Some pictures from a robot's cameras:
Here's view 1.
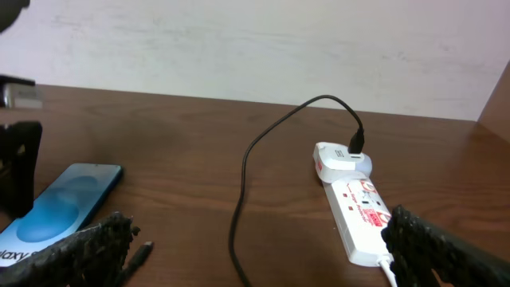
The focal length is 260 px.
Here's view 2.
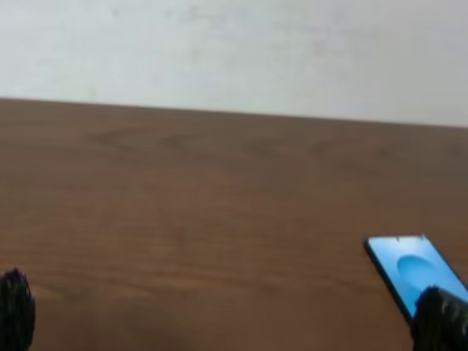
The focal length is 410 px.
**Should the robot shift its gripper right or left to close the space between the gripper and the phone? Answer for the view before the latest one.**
left

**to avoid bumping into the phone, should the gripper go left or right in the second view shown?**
left

